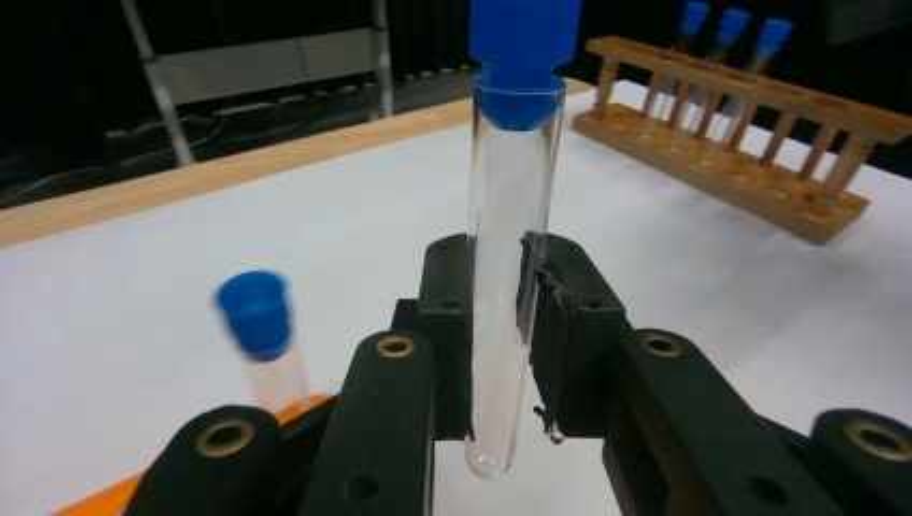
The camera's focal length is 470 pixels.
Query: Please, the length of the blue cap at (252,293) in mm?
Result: about 22 mm
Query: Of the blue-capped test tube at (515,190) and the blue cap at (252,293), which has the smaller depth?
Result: the blue-capped test tube
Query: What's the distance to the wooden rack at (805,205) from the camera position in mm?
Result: about 345 mm
